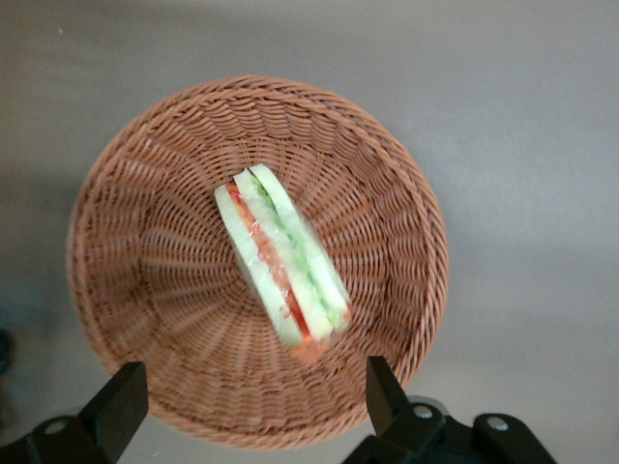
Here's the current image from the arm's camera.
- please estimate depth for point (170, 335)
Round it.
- 0.34 m
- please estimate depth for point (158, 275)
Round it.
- 0.33 m
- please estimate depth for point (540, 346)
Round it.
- 0.35 m
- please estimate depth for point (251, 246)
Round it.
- 0.25 m
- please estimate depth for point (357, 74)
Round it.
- 0.31 m
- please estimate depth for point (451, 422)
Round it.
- 0.11 m
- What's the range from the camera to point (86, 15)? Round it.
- 0.31 m
